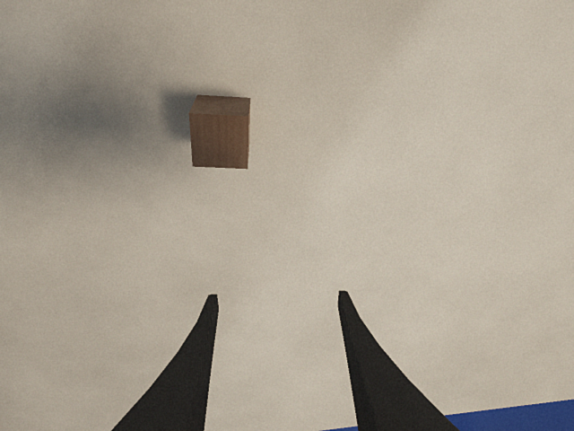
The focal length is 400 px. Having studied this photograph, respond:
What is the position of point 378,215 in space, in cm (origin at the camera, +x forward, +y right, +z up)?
(20.1, 4.7, 0.0)

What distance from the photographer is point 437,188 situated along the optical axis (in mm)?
194

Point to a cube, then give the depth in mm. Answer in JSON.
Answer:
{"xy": [220, 131], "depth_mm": 149}

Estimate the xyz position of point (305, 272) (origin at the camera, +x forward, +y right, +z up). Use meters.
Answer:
(0.221, 0.010, -0.032)

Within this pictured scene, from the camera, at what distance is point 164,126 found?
0.170 meters

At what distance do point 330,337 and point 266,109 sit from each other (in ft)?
0.503

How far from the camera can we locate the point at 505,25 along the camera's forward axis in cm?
15.4

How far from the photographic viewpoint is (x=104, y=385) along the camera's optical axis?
27.0cm

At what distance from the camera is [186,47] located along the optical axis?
153mm

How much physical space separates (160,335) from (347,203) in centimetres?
14.3

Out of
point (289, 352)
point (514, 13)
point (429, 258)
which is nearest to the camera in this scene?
point (514, 13)

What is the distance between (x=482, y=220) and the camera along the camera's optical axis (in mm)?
206

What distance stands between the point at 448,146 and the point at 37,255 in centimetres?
21.2

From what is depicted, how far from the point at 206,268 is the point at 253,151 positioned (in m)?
0.074

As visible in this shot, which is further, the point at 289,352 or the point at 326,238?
the point at 289,352

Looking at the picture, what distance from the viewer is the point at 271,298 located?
231 millimetres

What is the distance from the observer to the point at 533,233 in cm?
21.3

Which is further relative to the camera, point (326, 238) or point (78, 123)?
point (326, 238)
